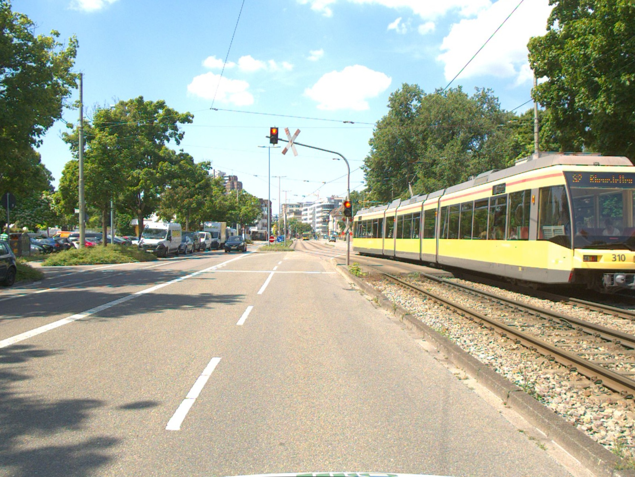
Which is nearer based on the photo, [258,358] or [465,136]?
[258,358]

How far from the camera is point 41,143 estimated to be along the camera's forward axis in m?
22.1

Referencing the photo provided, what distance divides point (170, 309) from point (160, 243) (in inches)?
1373

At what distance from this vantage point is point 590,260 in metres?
14.2

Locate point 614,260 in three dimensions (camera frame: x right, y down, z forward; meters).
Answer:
(6.53, 0.47, 14.12)

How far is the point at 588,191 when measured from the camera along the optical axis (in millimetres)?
18235

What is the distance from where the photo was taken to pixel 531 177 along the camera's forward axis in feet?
54.2

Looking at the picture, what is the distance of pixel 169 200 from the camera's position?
6261cm

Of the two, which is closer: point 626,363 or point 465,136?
point 626,363

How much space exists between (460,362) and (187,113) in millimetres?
48196

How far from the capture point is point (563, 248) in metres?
15.0

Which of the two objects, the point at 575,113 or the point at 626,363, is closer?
the point at 626,363

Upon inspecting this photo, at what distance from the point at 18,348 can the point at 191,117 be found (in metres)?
46.0

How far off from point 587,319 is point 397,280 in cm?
944

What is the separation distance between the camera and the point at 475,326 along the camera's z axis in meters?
11.4

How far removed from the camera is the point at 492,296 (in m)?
16.1

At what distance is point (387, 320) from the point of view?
12316 mm

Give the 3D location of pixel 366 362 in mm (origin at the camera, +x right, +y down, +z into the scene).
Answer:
(607, 1469, 7989)

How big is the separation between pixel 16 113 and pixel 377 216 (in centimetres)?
2518

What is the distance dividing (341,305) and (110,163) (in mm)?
30054

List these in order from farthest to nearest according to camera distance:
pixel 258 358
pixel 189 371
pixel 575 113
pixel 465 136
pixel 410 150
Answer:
1. pixel 410 150
2. pixel 465 136
3. pixel 575 113
4. pixel 258 358
5. pixel 189 371

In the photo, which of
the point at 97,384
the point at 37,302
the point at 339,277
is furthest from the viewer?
the point at 339,277

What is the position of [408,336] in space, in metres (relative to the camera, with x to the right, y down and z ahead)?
(1.44, 1.49, 10.23)
